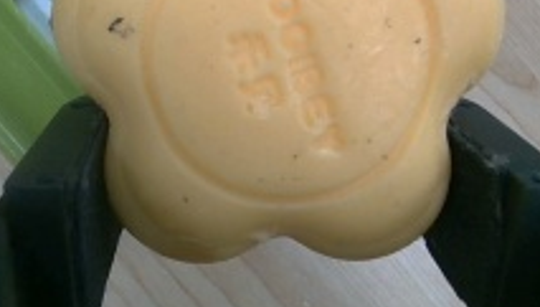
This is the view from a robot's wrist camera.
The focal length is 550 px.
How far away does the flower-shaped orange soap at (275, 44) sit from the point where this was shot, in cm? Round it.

6 cm

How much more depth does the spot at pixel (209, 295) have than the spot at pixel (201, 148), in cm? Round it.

11 cm

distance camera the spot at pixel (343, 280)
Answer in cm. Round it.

18 cm

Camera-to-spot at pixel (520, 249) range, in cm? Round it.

7 cm

